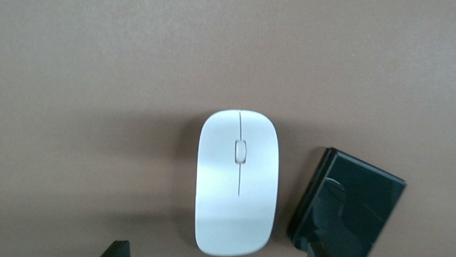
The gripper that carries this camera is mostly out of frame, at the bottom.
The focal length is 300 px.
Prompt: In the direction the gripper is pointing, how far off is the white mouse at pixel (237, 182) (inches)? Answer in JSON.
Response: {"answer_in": 2.0}

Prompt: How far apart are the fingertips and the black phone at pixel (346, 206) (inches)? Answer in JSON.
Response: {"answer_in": 4.9}

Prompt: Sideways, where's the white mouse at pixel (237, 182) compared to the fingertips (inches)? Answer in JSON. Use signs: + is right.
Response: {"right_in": 0.4}

